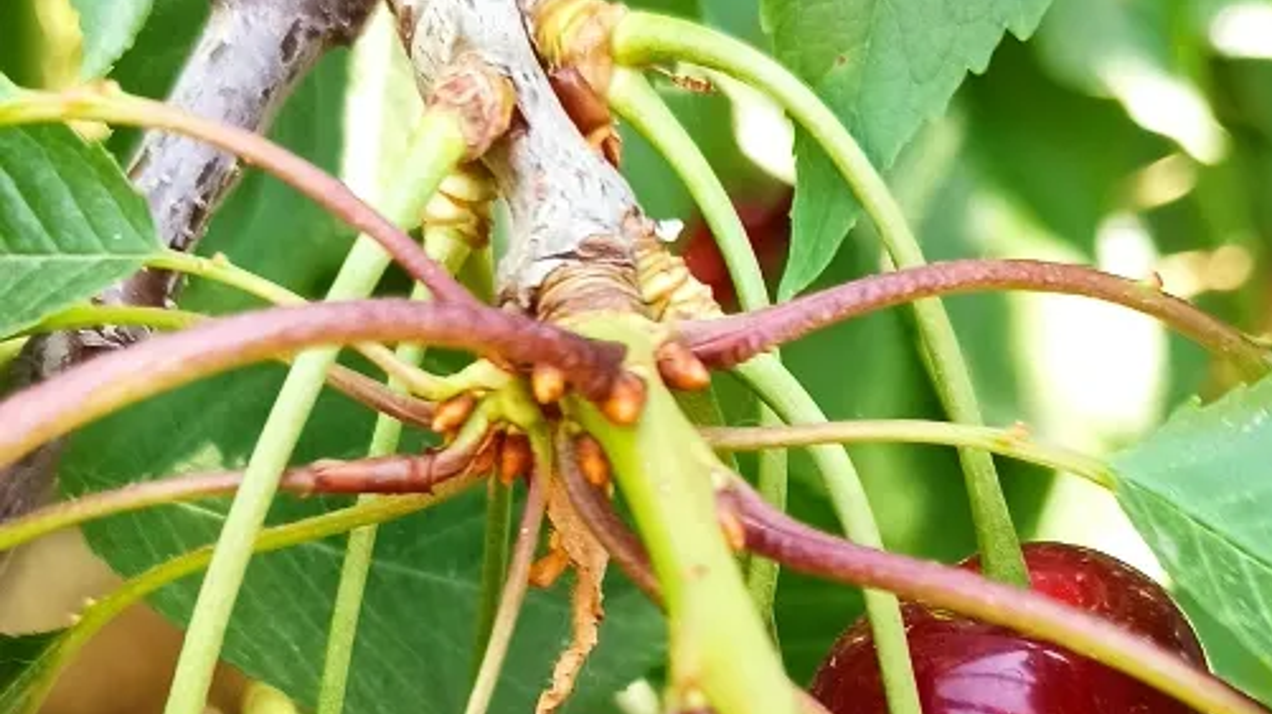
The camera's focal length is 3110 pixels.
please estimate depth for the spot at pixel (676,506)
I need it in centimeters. 13.9 centimetres
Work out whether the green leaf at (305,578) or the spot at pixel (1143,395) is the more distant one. The spot at pixel (1143,395)
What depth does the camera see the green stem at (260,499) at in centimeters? 15.8 centimetres
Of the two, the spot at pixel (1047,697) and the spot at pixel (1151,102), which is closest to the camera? The spot at pixel (1047,697)
